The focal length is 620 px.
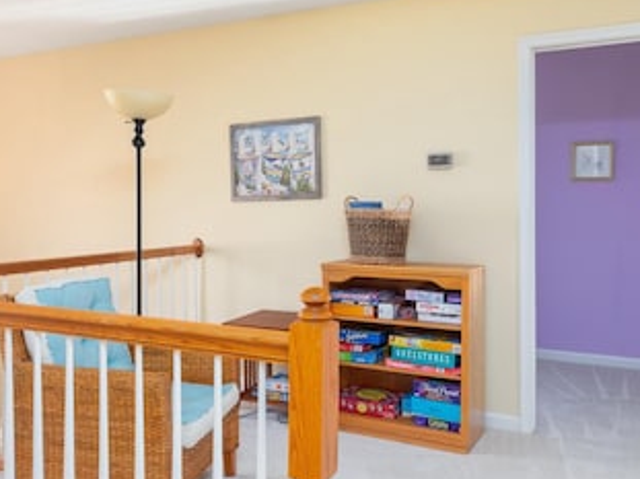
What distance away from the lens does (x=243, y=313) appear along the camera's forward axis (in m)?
4.06

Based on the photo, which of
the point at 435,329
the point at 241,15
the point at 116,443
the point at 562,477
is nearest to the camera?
the point at 116,443

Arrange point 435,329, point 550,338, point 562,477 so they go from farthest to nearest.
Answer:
point 550,338
point 435,329
point 562,477

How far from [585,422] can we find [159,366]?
2.33m

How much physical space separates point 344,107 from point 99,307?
69.7 inches

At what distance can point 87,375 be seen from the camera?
2.20 metres

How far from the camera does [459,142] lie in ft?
11.0

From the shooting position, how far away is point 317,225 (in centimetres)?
381

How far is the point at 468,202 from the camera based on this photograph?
3345 millimetres

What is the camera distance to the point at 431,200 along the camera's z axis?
3.45m

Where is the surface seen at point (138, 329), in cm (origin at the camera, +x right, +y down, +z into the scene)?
(-44, 22, 154)

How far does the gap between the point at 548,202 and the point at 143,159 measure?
3.03 metres

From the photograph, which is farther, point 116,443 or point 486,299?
point 486,299

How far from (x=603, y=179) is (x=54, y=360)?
3.81 m

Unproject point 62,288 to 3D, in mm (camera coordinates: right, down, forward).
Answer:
(-1095, 207, 2702)

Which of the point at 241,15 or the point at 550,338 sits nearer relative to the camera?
the point at 241,15

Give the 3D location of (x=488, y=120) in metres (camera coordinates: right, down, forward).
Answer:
(0.91, -0.64, 3.25)

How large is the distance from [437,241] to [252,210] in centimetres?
126

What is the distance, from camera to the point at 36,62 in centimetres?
488

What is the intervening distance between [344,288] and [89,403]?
1568 mm

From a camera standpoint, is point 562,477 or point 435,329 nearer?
point 562,477

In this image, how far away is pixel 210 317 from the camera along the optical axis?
13.9 ft

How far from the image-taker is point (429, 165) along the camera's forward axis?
3428mm
